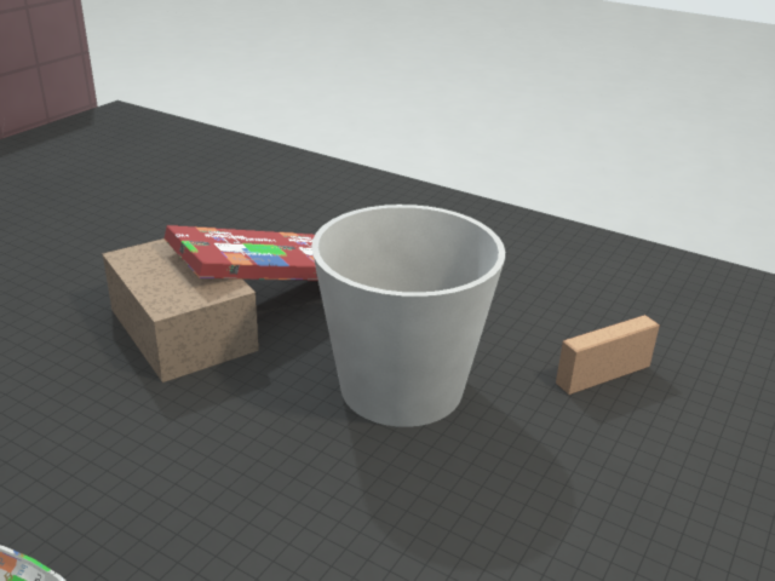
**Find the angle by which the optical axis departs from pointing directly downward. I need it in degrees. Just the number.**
59

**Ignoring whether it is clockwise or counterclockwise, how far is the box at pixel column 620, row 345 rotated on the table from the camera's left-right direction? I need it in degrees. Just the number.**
28

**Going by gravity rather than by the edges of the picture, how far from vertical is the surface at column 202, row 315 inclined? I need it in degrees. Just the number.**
1

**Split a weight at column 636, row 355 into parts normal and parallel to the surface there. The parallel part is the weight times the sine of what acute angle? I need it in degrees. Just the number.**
90

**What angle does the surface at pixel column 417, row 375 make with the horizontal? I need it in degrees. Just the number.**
81

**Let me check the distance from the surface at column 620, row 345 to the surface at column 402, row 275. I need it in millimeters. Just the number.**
119

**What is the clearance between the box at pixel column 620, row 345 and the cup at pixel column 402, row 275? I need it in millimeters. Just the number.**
45

